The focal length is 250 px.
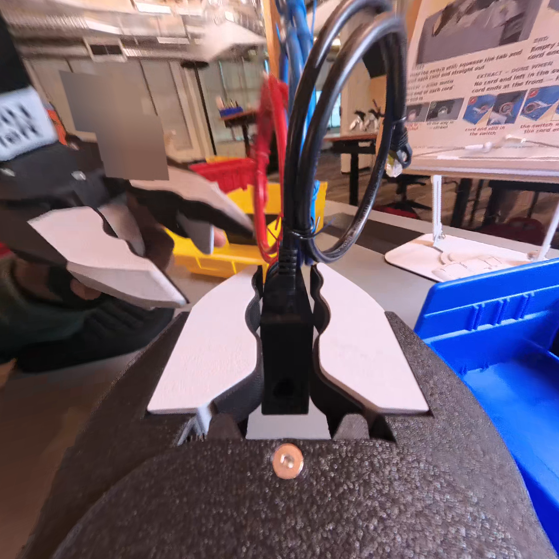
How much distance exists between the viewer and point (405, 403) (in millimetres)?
62

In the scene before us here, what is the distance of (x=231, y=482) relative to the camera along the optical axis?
4.6cm

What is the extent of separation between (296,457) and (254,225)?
119 millimetres

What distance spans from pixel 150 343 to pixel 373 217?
56.4cm

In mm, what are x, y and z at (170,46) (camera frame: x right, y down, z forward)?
(-2084, -4461, 5008)

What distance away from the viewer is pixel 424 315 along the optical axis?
20.0cm

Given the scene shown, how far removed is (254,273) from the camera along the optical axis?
118mm

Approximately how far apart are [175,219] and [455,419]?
18.4 cm

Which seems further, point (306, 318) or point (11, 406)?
point (11, 406)

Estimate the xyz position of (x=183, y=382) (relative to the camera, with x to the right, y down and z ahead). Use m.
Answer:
(-0.026, 0.028, 0.069)

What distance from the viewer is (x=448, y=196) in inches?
124.67

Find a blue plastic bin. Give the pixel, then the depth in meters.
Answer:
(509,341), 0.225 meters

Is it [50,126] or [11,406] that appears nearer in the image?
[50,126]

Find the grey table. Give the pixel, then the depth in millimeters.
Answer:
(372, 275), 409 millimeters

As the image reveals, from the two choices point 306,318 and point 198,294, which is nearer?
point 306,318

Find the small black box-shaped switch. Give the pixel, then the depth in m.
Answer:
(287, 357), 0.111 m

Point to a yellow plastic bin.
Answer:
(214, 259)

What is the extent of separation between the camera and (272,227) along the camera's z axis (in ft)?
1.465

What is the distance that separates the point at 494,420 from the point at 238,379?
239mm

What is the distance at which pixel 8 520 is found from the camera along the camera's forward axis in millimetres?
187

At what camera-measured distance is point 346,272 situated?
0.428m
